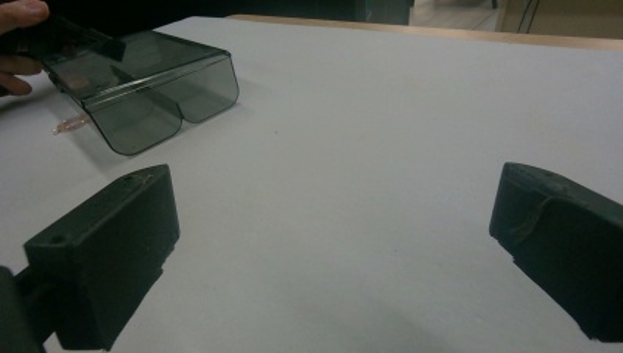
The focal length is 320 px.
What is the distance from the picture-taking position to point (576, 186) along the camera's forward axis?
0.070 m

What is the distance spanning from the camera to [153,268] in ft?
0.245

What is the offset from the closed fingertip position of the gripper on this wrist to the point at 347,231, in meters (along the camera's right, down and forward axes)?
(0.011, 0.021, 0.059)

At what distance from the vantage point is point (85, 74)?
270 millimetres

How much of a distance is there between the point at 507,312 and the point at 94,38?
1.496 feet

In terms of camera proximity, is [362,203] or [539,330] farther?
[362,203]

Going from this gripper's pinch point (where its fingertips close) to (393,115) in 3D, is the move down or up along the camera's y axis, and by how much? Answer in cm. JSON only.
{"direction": "up", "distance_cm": 5.8}

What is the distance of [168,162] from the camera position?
24.4 centimetres

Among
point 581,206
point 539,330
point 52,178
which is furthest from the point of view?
point 52,178

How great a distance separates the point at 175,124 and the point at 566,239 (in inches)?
10.70

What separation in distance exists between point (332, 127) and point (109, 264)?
21.0cm

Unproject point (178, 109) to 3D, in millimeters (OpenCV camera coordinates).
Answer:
(-111, -57, 268)

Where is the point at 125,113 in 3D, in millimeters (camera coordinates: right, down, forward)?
(-140, -48, 241)

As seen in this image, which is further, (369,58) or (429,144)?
(369,58)

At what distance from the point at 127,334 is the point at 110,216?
11.0cm

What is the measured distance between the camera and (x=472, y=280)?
142 millimetres

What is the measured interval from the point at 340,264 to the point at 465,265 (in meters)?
0.058

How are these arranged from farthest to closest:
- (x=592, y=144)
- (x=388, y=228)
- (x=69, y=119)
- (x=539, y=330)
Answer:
(x=69, y=119) > (x=592, y=144) > (x=388, y=228) > (x=539, y=330)

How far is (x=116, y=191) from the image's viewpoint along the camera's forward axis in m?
0.070

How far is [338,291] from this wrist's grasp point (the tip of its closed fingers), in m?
0.055

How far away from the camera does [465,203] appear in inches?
6.96

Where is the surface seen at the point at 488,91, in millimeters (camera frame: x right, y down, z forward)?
(151, -73, 269)

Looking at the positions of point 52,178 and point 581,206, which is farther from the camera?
point 52,178

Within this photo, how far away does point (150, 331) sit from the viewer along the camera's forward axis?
14.1 centimetres

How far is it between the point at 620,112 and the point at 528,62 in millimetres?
104

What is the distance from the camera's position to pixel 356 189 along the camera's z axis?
0.196m

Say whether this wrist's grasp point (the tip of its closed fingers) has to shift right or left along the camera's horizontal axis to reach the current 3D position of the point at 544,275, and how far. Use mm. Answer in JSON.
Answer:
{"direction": "right", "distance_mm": 44}
